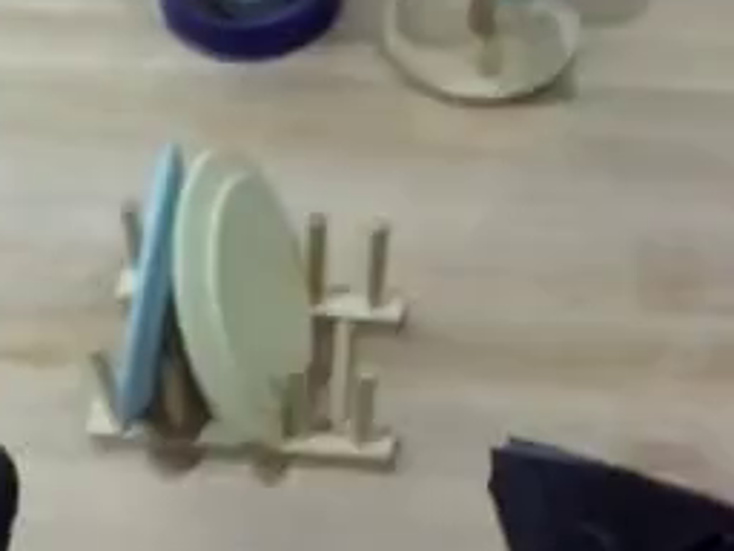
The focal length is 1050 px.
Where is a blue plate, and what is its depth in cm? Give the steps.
Position in the image: (136, 380)
Endpoints: (129, 421), (174, 146)
Size in pixels = √((174 − 129)² + (421 − 146)²) = 279 px
Real size ≈ 10.0 cm
Distance = focal length × real size ÷ size in pixels = 1050 × 10.0 ÷ 279 = 37.6 cm
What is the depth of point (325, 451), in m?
0.42
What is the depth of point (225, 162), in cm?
38.8
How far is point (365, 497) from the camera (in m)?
0.43
